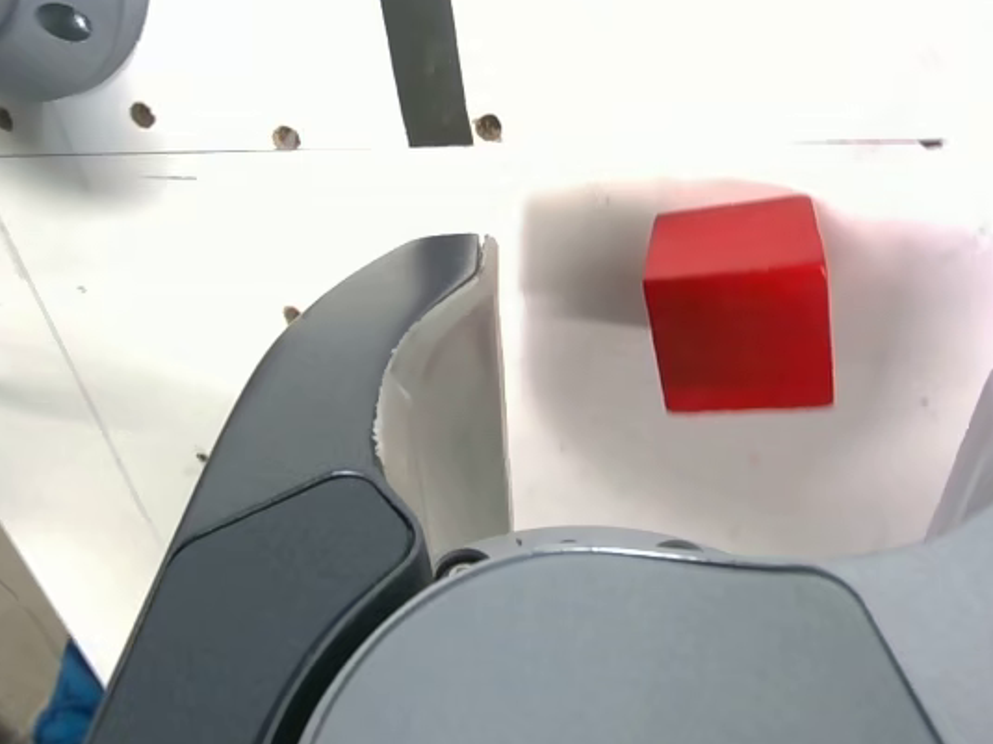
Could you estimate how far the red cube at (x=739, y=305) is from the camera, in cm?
16.7 cm

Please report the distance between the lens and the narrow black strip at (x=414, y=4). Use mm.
190 mm

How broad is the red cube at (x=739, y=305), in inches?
1.6 in

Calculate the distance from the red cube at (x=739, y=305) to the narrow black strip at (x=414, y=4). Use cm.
11.3 cm

